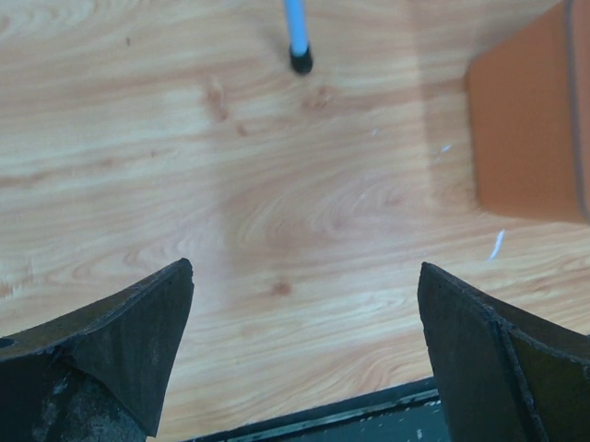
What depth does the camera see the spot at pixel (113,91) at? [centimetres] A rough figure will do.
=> 33
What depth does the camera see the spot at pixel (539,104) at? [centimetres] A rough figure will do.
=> 27
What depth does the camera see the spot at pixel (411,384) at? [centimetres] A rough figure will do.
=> 38
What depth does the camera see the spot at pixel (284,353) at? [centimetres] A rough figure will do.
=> 36
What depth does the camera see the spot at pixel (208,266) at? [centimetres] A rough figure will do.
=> 35
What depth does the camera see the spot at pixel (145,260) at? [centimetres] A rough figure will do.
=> 34
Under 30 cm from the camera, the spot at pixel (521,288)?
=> No.
